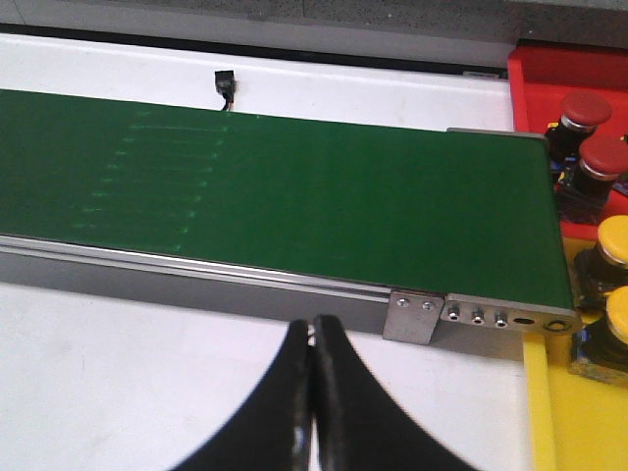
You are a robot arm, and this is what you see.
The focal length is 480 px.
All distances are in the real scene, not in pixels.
The distance separating the spot at pixel (92,241) and the spot at pixel (587,422) is roughly 0.35 m.
Measured from the camera, the spot at pixel (92,241) is 0.33 m away.
Out of the spot at pixel (371,429) and the spot at pixel (288,192), closest to the camera is the spot at pixel (371,429).
